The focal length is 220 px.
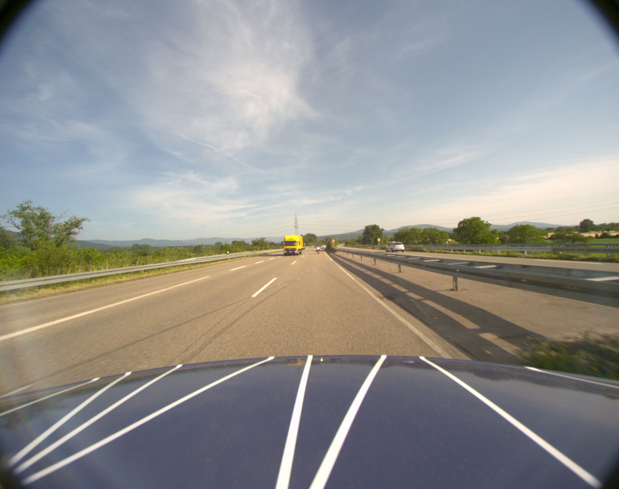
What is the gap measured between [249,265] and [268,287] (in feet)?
35.6

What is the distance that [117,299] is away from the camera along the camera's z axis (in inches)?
303

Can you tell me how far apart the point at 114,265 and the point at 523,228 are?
331 feet

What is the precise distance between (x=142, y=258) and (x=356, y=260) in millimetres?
19765

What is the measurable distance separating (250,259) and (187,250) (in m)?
8.07

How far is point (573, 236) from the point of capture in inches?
2394

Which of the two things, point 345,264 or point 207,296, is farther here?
point 345,264

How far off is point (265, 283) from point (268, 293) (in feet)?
6.57

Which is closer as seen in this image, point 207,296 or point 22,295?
point 207,296

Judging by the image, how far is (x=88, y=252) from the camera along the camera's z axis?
16660 millimetres

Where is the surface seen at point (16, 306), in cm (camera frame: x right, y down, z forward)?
(-1025, 207, 756)

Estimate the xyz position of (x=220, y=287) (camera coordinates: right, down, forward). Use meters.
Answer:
(-3.80, 1.69, 9.16)

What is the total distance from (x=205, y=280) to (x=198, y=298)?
397 centimetres

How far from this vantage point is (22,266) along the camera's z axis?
1237cm

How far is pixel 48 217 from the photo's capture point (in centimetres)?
3536

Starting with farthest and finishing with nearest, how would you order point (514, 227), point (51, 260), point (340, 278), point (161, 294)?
1. point (514, 227)
2. point (51, 260)
3. point (340, 278)
4. point (161, 294)

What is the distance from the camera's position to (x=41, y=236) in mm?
34334

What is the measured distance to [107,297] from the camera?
26.6ft

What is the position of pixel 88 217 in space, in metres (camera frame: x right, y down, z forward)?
(-36.29, -4.74, 35.55)

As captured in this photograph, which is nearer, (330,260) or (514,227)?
(330,260)

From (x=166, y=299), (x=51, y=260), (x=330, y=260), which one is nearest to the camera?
(x=166, y=299)

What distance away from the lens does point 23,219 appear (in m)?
31.3

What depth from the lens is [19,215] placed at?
3102 cm
